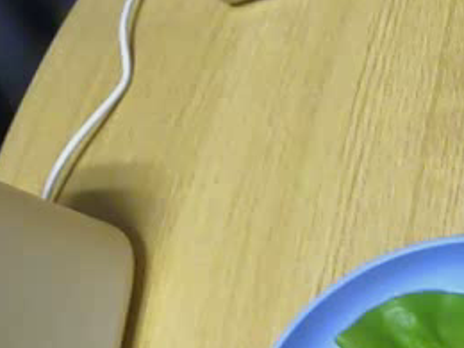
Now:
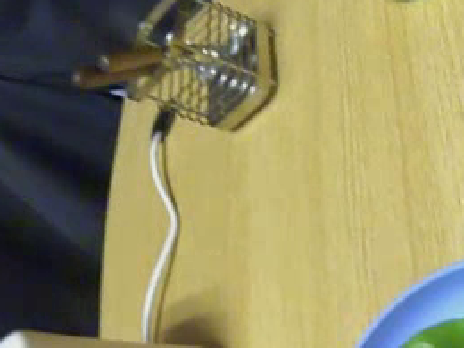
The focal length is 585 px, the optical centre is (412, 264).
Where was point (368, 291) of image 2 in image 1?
[340, 227]
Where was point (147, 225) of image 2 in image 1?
[91, 74]
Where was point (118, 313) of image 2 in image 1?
[22, 158]
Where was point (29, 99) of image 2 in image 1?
out of view
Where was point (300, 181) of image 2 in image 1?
[298, 84]
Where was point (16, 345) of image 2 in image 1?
out of view
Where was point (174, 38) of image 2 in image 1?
out of view
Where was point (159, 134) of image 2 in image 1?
out of view
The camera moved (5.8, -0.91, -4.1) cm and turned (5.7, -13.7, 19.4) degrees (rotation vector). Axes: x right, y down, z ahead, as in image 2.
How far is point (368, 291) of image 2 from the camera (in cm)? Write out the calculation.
Match in image 1: (340, 227)
Lens distortion: too large to triangulate
Depth ≈ 33.4 cm
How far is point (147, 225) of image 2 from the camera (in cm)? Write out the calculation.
Match in image 1: (91, 74)
Lens distortion: too large to triangulate
Depth ≈ 56.2 cm
